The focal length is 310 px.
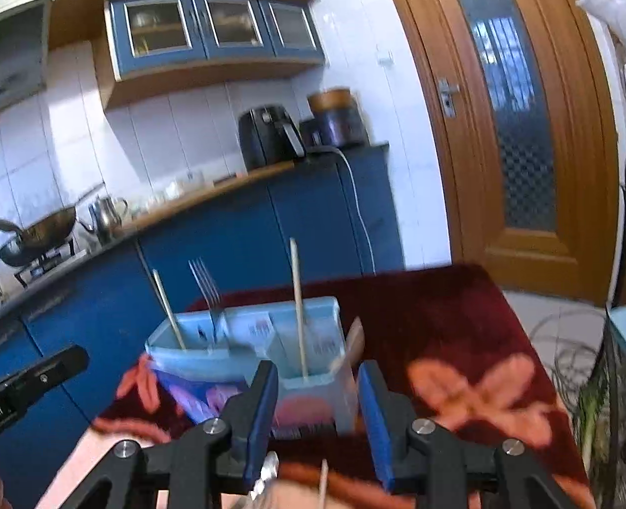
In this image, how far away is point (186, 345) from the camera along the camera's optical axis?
0.31 metres

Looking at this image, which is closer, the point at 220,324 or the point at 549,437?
the point at 549,437

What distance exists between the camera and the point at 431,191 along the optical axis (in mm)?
1419

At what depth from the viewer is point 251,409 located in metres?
0.08

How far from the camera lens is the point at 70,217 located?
71.1cm

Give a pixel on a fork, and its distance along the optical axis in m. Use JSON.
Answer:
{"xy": [208, 289], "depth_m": 0.274}

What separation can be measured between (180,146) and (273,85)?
2.245 ft

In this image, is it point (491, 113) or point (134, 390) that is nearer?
point (134, 390)

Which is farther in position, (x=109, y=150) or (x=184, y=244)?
(x=109, y=150)

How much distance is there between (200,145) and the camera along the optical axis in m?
1.31

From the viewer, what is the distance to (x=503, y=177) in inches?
44.85

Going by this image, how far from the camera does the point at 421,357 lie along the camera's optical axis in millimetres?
309

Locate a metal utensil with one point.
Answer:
(260, 489)

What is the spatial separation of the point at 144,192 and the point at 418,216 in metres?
1.31

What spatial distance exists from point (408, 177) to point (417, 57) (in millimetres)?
615

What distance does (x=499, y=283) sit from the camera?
4.307 feet

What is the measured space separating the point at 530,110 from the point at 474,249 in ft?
2.43

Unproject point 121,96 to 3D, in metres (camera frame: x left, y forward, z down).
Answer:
(0.739, 0.915, -0.646)

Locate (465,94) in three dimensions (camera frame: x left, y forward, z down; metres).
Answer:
(-0.653, 1.089, -0.721)
